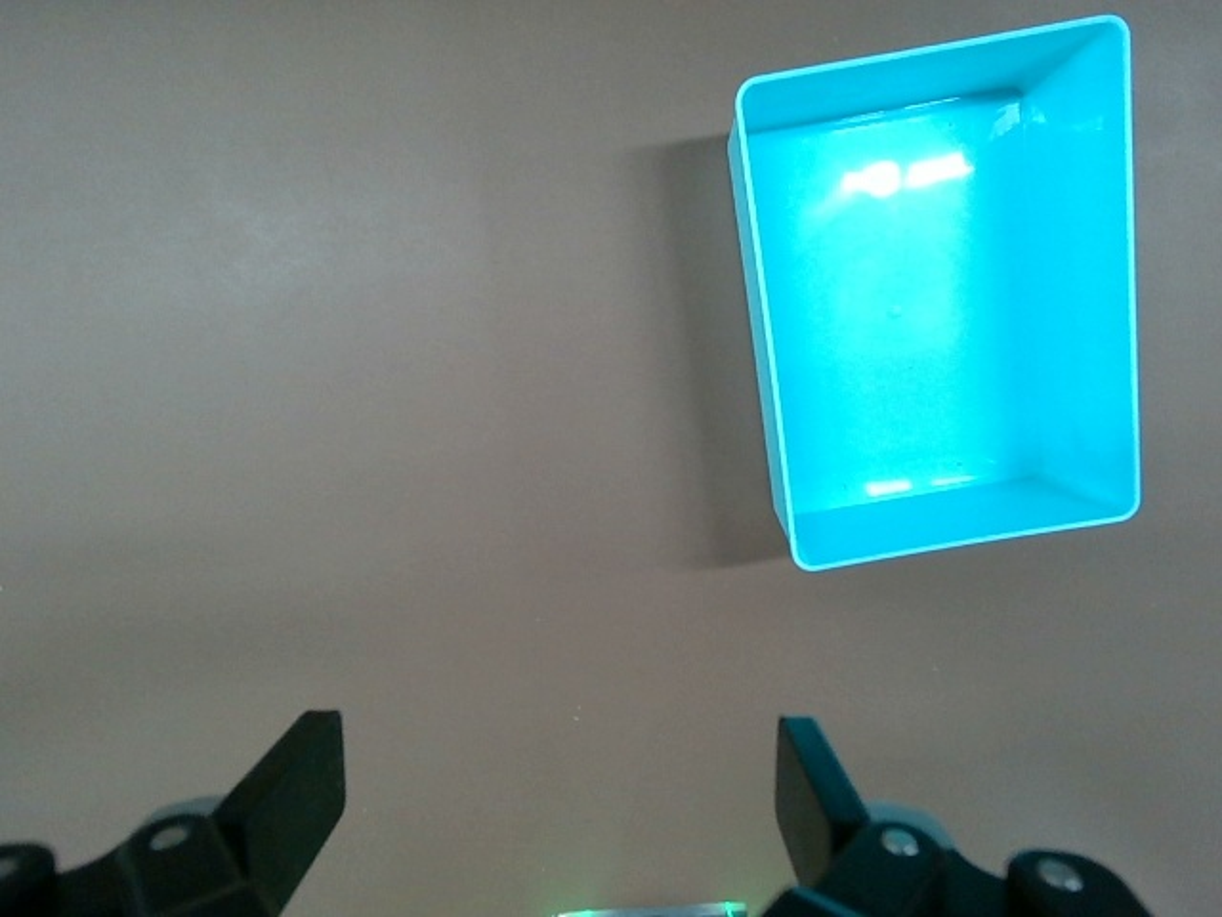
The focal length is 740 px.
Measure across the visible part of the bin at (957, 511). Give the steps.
Real size ≈ 32.7 cm
Opposite edges: (923, 49), (986, 541)
Apparent size = √((986 - 923)² + (541 - 49)²) = 496 px
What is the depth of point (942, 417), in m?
0.598
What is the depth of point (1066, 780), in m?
0.657
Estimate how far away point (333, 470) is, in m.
0.602
